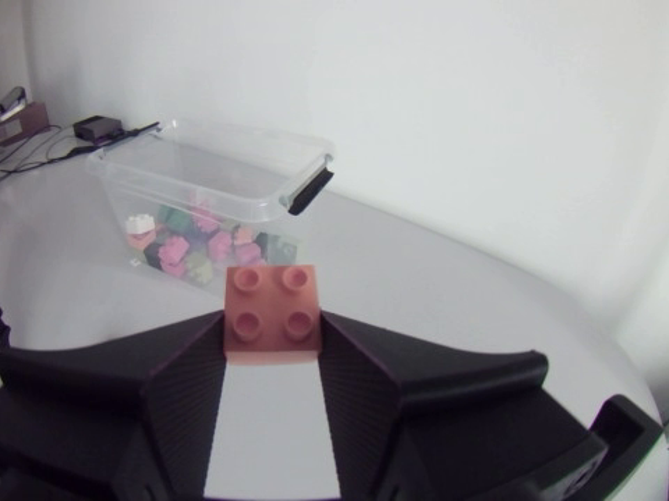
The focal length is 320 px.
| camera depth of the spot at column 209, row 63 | 62.0 centimeters |
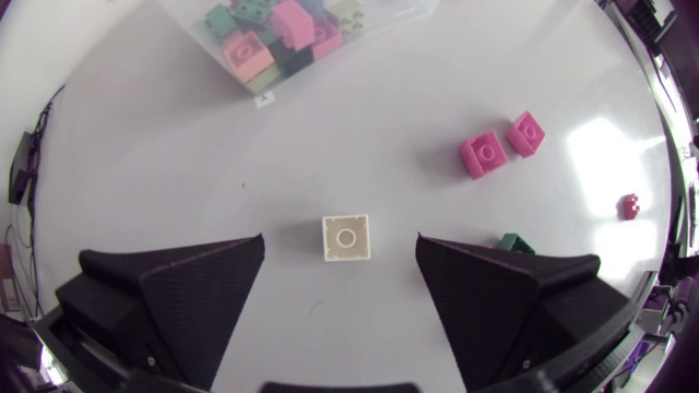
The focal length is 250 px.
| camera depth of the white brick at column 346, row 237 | 18.8 centimeters |
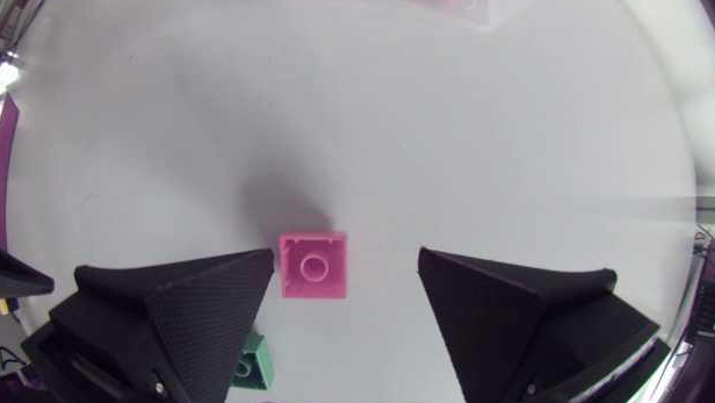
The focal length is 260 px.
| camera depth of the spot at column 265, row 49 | 13.6 centimeters |
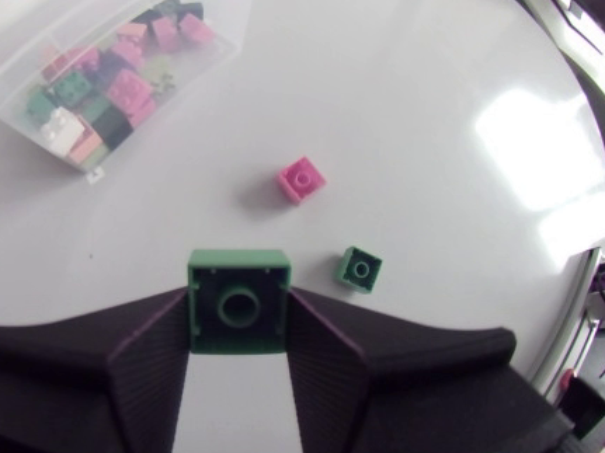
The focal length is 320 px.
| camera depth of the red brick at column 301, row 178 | 28.3 centimeters |
